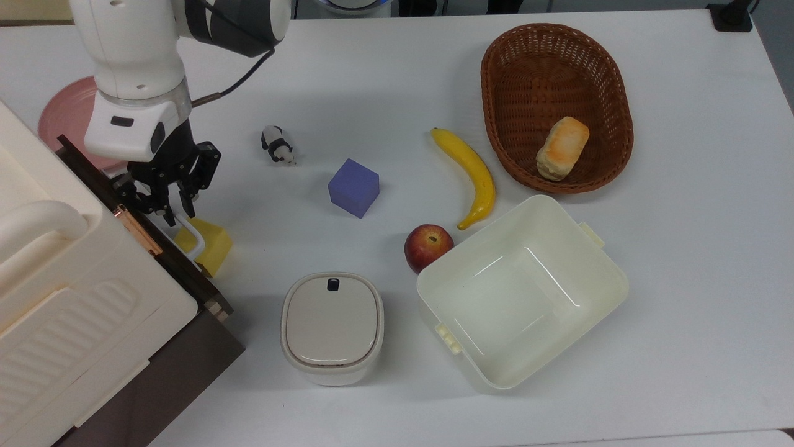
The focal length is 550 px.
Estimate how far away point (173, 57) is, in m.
0.551
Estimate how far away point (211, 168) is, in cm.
71.5
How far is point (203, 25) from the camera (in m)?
0.561
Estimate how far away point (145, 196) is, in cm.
69.5
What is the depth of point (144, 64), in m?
0.523
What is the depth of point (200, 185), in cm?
72.1
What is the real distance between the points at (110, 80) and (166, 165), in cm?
12.0
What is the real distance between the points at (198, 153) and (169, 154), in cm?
6.7
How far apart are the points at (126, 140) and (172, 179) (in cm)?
14.7
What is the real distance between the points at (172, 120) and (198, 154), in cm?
11.1
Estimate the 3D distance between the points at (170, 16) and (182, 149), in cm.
15.9
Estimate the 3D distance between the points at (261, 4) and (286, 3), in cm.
3.5
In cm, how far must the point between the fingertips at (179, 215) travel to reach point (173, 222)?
1.8
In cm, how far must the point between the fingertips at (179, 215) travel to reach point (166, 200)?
5.5
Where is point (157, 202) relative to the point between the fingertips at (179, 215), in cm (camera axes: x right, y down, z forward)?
-0.7, -1.6, -5.3
